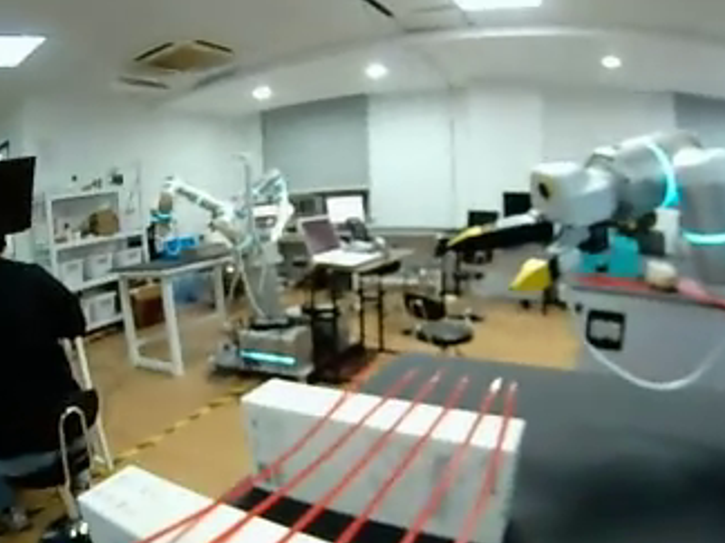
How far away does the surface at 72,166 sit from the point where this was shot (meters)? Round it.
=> 4.19 meters
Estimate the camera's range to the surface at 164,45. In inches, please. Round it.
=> 136 inches
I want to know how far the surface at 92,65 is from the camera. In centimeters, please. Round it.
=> 346 centimeters
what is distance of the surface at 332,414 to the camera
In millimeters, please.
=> 432 millimeters
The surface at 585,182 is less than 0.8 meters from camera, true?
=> Yep
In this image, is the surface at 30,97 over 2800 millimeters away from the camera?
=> Yep
